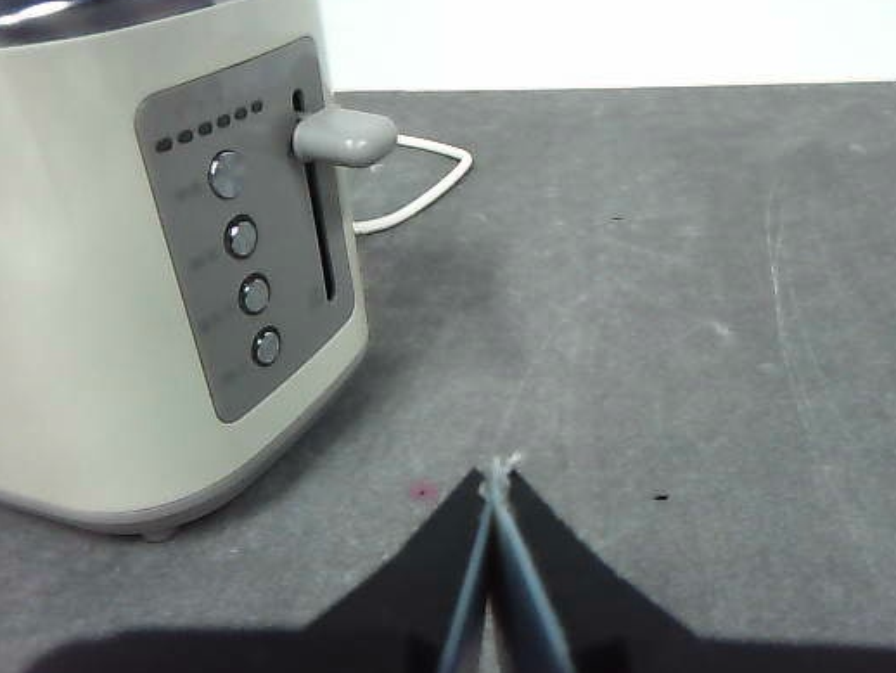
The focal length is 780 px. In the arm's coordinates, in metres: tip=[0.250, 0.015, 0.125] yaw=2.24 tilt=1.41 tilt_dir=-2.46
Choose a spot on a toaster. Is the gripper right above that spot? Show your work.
Toaster: pixel (121, 232)
Going straight down, the gripper lands: below the picture
Gap right in the picture ≈ -0.103 m
Gap up in the picture ≈ 0.093 m
Picture right, in the arm's axes = (cos(yaw), sin(yaw)) = (cos(2.24), sin(2.24)) = (-0.620, 0.784)
Picture up, in the arm's axes = (-sin(yaw), cos(yaw)) = (-0.784, -0.620)
Move = gap right * picture right + gap up * picture up = -0.103 * (-0.620, 0.784) + 0.093 * (-0.784, -0.620) = (-0.009, -0.138) m
New position = tip + move = (0.250, 0.015) + (-0.009, -0.138) = (0.241, -0.123) m
Length of the move = sqrt((-0.009)^2 + (-0.138)^2) = 0.138 m
Lined up (within 0.02 m)? 0.138 >= 0.02, so no
